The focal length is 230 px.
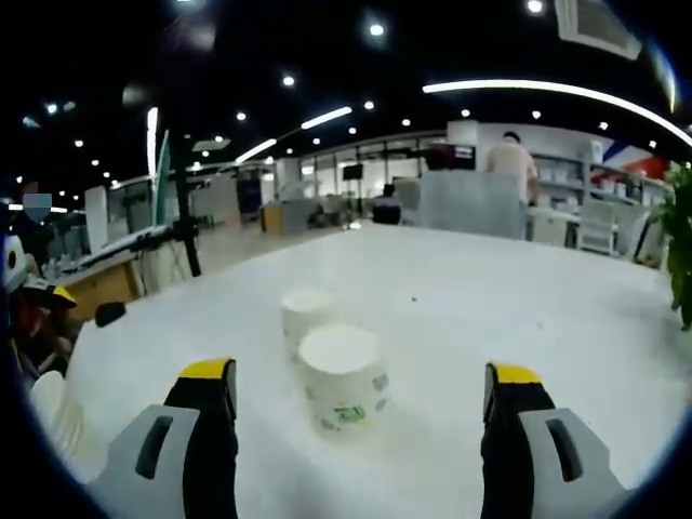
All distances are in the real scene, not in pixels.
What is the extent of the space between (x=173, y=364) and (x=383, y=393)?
260mm

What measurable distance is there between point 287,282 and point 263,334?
0.600 feet

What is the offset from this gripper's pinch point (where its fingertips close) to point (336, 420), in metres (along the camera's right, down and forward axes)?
(-0.024, 0.043, -0.009)

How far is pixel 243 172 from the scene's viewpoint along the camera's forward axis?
5132 millimetres

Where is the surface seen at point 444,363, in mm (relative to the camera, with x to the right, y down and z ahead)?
(91, 105, 211)

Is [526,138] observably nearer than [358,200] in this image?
Yes

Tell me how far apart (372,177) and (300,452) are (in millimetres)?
5895

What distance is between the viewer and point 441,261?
20.83 inches

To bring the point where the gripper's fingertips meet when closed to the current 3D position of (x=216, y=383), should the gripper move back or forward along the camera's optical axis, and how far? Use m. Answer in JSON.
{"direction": "back", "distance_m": 0.056}

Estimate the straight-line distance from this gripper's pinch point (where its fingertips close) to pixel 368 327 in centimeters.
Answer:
16.5

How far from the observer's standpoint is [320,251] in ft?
2.215

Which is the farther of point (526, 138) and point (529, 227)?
point (526, 138)

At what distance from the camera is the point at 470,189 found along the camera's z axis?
794mm

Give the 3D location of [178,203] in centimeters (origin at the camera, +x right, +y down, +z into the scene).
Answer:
(-53.8, -17.9, 52.0)

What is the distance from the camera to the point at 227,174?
16.593 ft

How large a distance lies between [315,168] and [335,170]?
0.553 metres

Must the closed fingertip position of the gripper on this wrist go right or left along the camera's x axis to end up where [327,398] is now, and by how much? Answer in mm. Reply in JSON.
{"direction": "left", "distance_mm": 29}

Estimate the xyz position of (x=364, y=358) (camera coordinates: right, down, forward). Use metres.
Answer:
(0.004, 0.055, 0.123)

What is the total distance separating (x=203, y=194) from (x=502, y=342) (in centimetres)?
656.1

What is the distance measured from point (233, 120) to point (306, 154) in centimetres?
217.5

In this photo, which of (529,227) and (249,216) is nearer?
(529,227)

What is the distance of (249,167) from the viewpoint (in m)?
5.128

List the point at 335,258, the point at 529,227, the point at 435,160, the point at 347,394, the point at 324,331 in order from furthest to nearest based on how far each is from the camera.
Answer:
the point at 435,160 → the point at 529,227 → the point at 335,258 → the point at 324,331 → the point at 347,394

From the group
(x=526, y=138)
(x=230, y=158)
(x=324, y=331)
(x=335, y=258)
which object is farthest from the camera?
(x=230, y=158)

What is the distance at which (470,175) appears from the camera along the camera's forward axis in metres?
0.787

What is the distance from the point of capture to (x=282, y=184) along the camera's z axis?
5.443 meters

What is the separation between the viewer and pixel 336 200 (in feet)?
18.412
